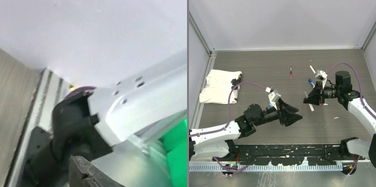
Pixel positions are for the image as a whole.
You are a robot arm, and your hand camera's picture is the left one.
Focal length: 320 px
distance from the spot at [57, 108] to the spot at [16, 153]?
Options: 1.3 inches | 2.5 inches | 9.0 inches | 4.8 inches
4.8 inches
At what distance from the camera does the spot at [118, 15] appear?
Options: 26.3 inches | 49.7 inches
26.3 inches
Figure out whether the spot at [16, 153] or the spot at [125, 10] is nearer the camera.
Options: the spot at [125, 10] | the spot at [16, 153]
the spot at [16, 153]
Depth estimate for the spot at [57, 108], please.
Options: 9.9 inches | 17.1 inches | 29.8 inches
17.1 inches
